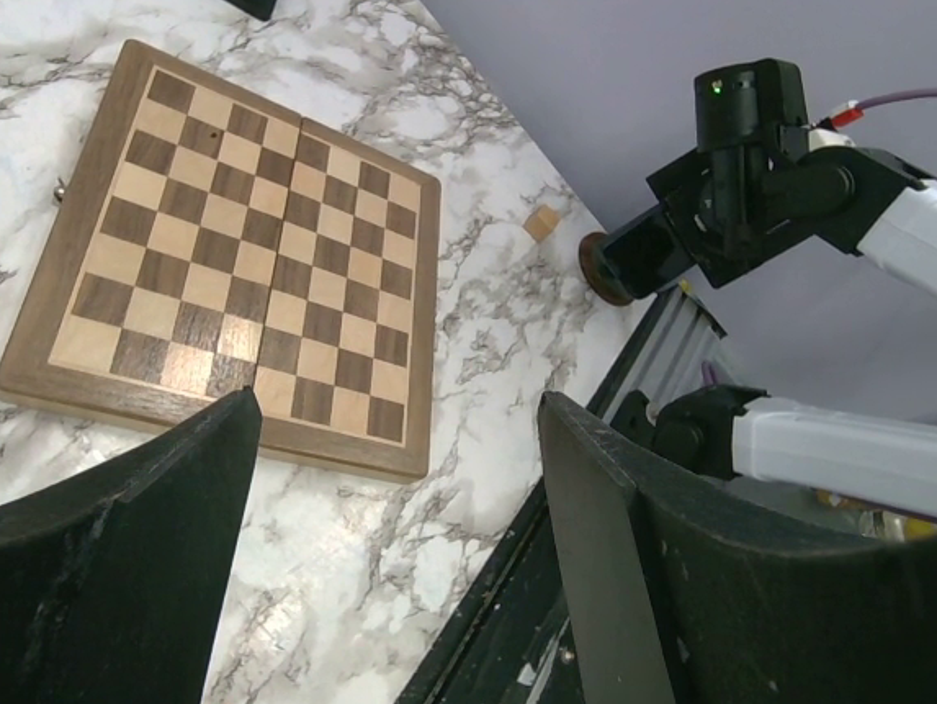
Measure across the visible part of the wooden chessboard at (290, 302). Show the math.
Actual span ≈ 28.5 cm
Endpoints: (59, 214), (432, 356)
Span in pixels = √((432 - 59)² + (356 - 214)²) = 399 px
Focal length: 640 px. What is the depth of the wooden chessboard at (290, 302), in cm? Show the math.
Distance = focal length × actual span / span in pixels = 640 × 28.5 / 399 = 45.7 cm
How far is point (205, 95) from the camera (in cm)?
50.3
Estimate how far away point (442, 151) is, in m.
0.672
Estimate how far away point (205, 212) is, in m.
0.463
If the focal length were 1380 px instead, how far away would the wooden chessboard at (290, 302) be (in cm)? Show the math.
Distance = focal length × actual span / span in pixels = 1380 × 28.5 / 399 = 98.6 cm
